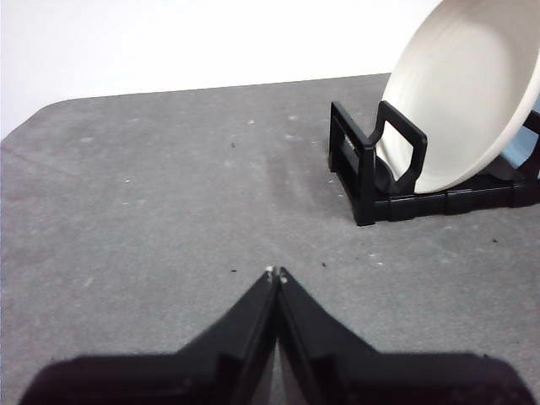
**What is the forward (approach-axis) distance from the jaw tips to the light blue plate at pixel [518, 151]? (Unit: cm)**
28.1 centimetres.

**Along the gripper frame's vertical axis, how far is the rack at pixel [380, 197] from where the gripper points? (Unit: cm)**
4.5 centimetres down.

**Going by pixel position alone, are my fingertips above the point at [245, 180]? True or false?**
False.

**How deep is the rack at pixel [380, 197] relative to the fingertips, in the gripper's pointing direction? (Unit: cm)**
21.2 centimetres.

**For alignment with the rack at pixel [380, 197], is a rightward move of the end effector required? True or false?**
True.

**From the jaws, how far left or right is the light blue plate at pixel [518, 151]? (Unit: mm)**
253 millimetres right.

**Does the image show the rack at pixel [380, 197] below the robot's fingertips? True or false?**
False.

